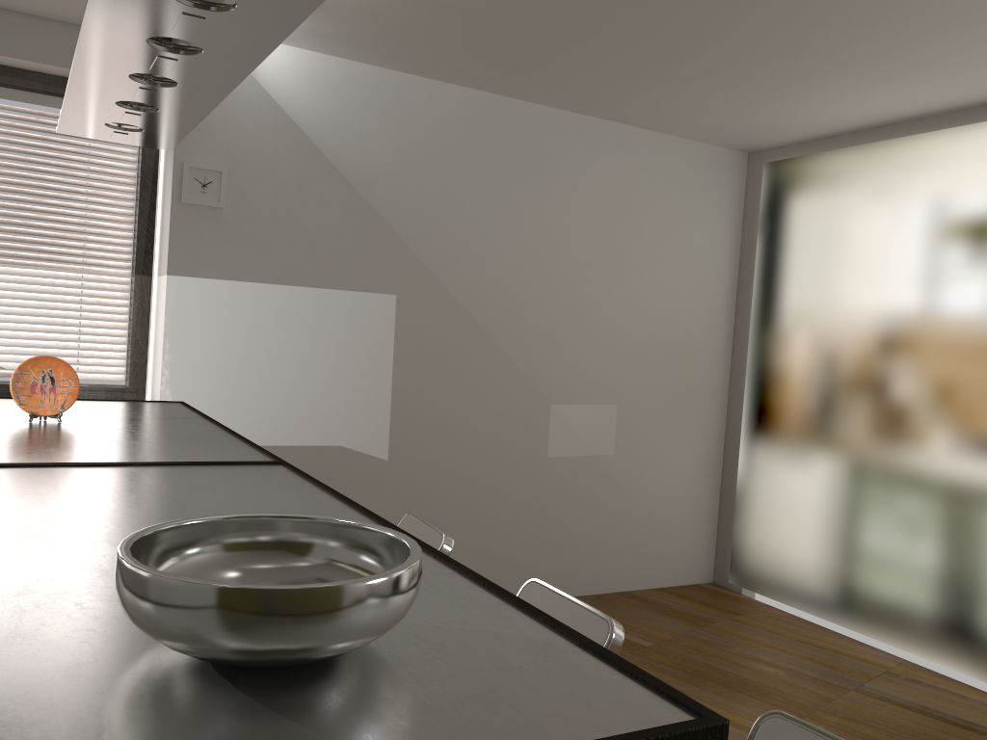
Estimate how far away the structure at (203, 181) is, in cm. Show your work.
Endpoints: (204, 165), (204, 206)
Physical size ≈ 18.1 cm
Size in pixels = 206 - 165 = 41 px
Focal length ≈ 850 px
Depth = focal length * physical size / size in pixels = 850 * 18.1 / 41 = 375.2 cm
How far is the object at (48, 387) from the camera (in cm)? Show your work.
Endpoints: (9, 387), (79, 387)
Physical size ≈ 20.6 cm
Size in pixels = 79 - 9 = 70 px
Depth = focal length * physical size / size in pixels = 850 * 20.6 / 70 = 250.1 cm
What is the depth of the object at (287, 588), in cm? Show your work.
Endpoints: (117, 588), (417, 588)
Physical size ≈ 31.9 cm
Size in pixels = 417 - 117 = 300 px
Depth = focal length * physical size / size in pixels = 850 * 31.9 / 300 = 90.4 cm
